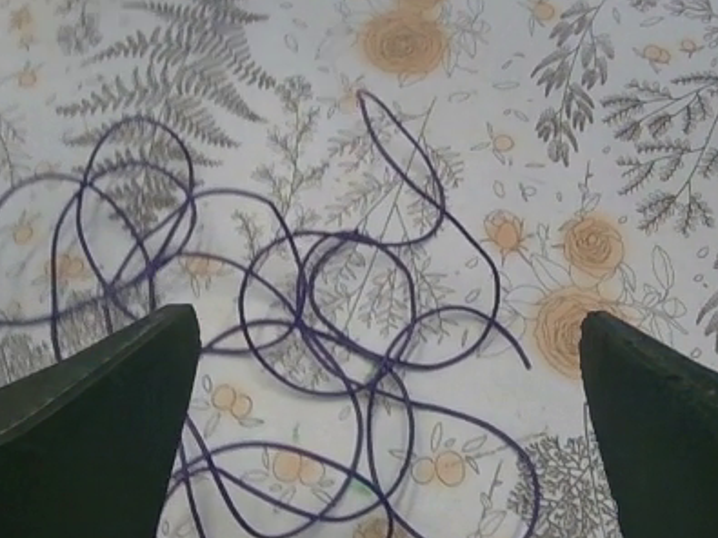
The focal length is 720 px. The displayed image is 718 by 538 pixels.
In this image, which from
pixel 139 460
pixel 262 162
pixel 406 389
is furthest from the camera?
pixel 262 162

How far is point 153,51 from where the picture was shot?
0.36m

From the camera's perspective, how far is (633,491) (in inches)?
4.53

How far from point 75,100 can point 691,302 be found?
11.79 inches

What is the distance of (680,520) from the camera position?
0.10m

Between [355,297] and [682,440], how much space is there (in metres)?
0.21

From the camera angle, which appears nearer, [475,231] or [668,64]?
[475,231]

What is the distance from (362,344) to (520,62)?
0.17m

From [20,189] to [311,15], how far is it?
16.6cm

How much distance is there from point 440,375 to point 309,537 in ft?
0.26

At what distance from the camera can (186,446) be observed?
0.909 ft

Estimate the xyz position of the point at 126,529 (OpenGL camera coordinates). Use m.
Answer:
(-0.037, -0.041, -0.115)

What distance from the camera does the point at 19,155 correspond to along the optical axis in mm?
337

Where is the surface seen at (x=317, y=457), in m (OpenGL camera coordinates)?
(-0.015, -0.071, -0.274)

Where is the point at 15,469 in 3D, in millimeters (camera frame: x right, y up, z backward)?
(-38, -22, -82)

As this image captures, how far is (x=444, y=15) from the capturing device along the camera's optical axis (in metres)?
0.37

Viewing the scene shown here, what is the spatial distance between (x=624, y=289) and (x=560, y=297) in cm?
2.8

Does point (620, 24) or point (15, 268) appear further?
point (620, 24)

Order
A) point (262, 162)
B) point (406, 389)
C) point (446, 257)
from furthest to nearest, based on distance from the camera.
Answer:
point (262, 162) > point (446, 257) > point (406, 389)

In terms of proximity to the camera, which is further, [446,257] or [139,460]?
[446,257]

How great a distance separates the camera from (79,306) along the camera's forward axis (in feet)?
0.99

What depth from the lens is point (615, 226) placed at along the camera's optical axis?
311 millimetres

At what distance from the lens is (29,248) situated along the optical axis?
1.036 feet
